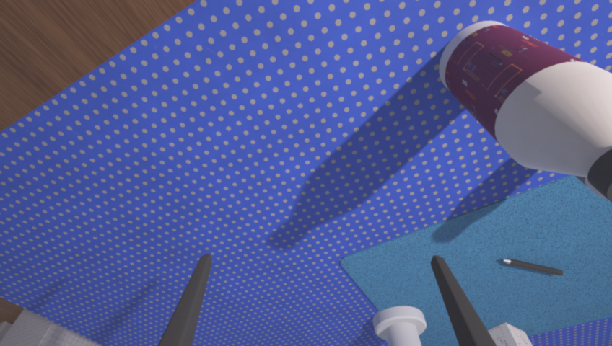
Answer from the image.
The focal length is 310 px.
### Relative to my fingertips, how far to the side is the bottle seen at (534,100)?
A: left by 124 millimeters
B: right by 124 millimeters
B: right by 124 millimeters

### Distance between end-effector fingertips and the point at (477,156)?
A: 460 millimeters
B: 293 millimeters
B: 293 millimeters

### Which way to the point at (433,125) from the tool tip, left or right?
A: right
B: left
A: right

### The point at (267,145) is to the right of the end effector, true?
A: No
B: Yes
A: No

